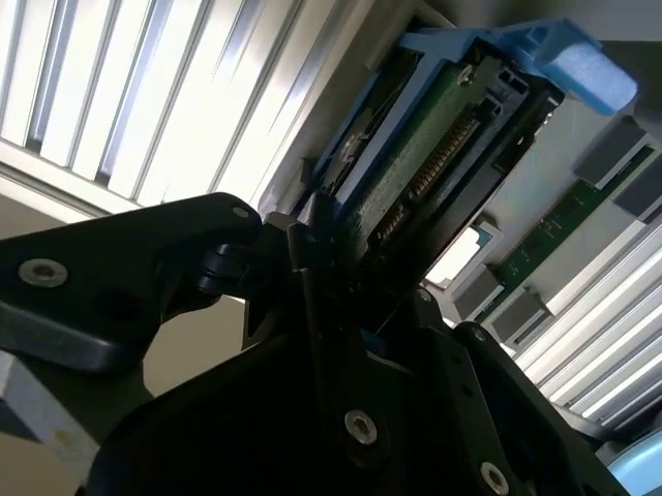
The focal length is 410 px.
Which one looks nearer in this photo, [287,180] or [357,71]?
[357,71]

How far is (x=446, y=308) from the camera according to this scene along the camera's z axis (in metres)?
0.286

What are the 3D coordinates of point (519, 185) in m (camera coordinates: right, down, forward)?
(0.113, -0.040, 0.245)

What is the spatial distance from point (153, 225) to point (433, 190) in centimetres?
6.6

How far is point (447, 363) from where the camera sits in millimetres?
86

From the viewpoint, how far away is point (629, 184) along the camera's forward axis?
243 mm

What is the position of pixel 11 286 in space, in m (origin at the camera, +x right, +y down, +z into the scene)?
(-0.048, 0.005, 0.060)

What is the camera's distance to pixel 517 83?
9.0 centimetres

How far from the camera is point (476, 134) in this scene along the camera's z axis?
96mm

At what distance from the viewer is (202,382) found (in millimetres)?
66

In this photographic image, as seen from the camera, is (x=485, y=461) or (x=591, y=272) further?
(x=591, y=272)

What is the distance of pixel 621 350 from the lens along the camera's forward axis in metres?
0.320

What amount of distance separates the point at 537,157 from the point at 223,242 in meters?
0.208

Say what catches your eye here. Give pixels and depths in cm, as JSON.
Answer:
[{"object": "disk", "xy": [414, 176], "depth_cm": 10.7}]

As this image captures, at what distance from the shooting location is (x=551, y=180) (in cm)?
24.3

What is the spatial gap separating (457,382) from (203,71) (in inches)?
8.14

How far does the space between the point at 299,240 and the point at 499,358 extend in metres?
0.060

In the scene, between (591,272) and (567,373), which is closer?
(591,272)
